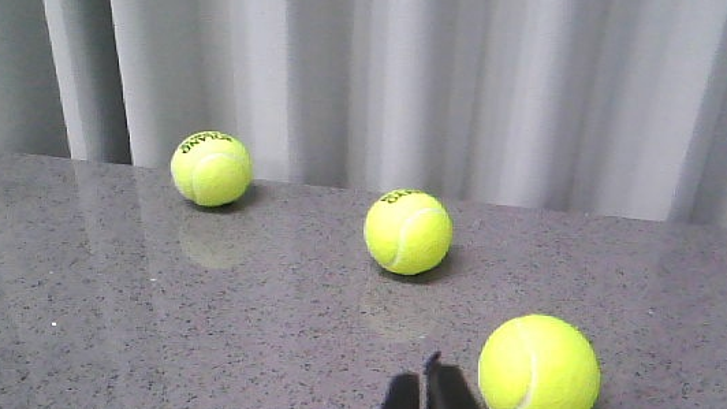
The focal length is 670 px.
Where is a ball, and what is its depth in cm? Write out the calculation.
Pixel: (539, 375)
Edges: (478, 375), (600, 375)
Apparent size = 600 − 478 = 122 px
True size ≈ 6.6 cm
Distance from the camera = focal length × true size / apparent size = 670 × 6.6 / 122 = 36.2 cm
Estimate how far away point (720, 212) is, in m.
0.704
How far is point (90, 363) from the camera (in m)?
0.415
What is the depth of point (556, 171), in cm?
68.1
